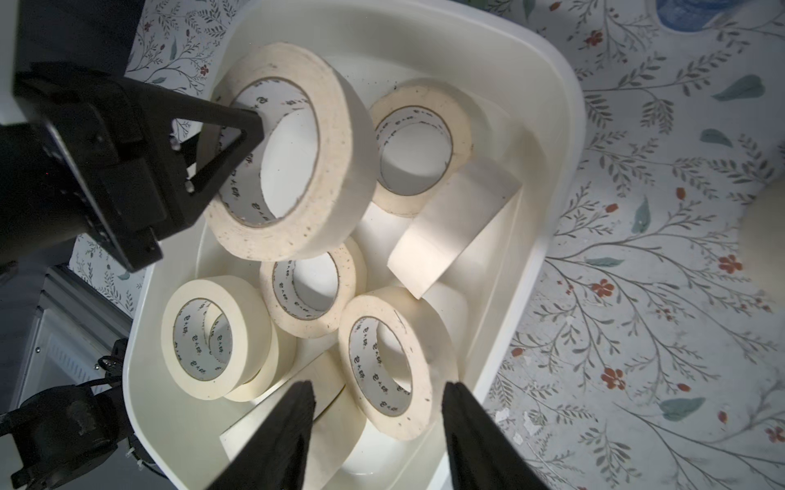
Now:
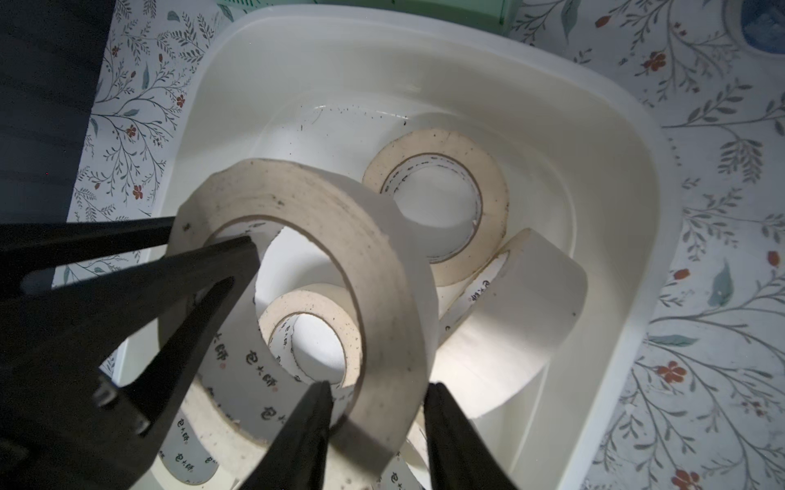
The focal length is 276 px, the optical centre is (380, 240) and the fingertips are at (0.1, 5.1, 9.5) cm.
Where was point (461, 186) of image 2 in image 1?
[439, 139]
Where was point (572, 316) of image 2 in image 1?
[501, 199]
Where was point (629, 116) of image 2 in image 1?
[548, 59]
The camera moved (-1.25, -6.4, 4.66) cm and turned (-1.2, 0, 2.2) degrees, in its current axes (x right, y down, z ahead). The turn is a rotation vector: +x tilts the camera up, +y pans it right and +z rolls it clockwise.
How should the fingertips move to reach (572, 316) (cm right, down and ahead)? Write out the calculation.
Match in image 1: (501, 199)
Lens distortion: small
Corrected for the turn = (501, 199) rotated by (1.2, 0, -2.2) degrees = (500, 188)
Parallax in y = 188 - 316 = -128 px
Pixels from centre = 188 - 240 = -52 px
Depth = (focal length * move down - pixels from centre * move ahead) / parallax = (276 * (-6.4) - (-52) * 4.66) / (-128) = (-1766.4 - (-242.32)) / (-128) = -1524.08 / (-128) = 11.9 cm
Right of the camera ≈ 8.3 cm
Down from the camera ≈ 3.1 cm
Offset = (right, down, depth) - fingertips = (8.3, 3.1, 11.9) - (0.1, 5.1, 9.5) = (8.2, -2.0, 2.4) cm
Would closing now pinch that exact spot? no
